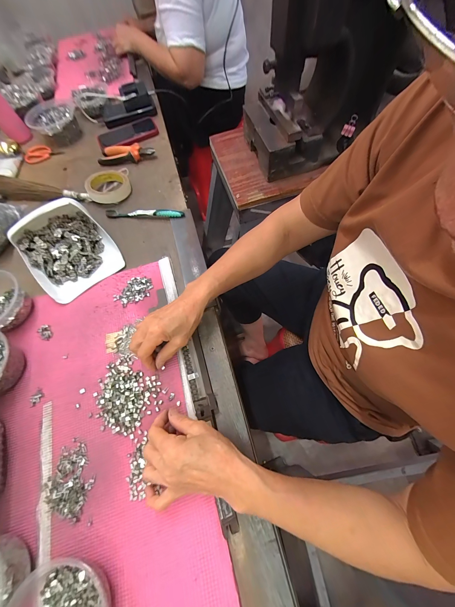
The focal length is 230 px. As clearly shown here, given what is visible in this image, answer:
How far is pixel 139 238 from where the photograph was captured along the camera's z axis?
1.674 feet

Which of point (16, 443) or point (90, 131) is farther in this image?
point (90, 131)

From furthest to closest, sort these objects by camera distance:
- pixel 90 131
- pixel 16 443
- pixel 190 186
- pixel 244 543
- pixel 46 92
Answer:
1. pixel 190 186
2. pixel 46 92
3. pixel 90 131
4. pixel 16 443
5. pixel 244 543

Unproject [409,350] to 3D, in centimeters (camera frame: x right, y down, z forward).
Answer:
(19.4, 5.0, 24.8)

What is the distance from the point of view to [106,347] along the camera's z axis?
0.402 metres

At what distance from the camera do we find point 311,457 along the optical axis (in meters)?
0.904

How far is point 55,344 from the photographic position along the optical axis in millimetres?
411

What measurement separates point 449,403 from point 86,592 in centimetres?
42.0

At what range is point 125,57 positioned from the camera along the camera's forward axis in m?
0.850

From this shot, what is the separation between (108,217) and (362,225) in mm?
521

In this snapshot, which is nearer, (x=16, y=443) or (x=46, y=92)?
(x=16, y=443)

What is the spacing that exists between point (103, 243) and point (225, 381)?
386mm

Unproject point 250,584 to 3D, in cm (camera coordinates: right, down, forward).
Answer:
(2.7, 33.0, 27.3)

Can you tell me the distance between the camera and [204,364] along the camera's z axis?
1.233 feet

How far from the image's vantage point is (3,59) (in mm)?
885

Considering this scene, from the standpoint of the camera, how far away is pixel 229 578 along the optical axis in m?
0.270

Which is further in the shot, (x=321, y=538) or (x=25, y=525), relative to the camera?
(x=25, y=525)

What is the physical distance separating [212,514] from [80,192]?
2.256ft

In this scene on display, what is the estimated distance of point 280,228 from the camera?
0.387 meters

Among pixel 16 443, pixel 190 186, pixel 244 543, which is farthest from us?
pixel 190 186

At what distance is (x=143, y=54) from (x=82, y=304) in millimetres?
1039

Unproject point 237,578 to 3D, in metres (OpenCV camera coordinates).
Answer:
(0.011, 0.325, 0.275)

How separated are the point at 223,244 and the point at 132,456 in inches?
38.81
